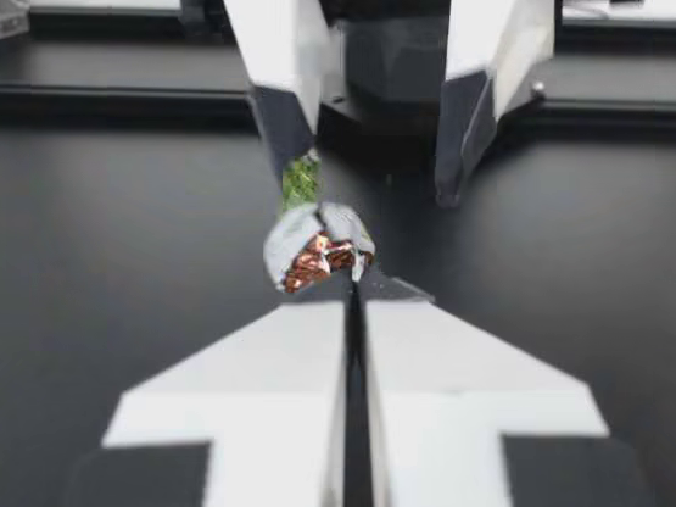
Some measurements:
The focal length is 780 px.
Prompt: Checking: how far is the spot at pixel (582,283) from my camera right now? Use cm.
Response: 46.3 centimeters.

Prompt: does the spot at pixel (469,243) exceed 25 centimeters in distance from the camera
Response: Yep.

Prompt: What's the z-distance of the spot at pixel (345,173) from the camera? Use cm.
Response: 56.6 centimeters.

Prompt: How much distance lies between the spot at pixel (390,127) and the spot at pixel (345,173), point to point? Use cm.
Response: 4.9 centimeters.

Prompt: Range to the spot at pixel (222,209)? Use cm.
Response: 53.6 centimeters.

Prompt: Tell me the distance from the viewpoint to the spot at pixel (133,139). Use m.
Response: 0.613 meters.

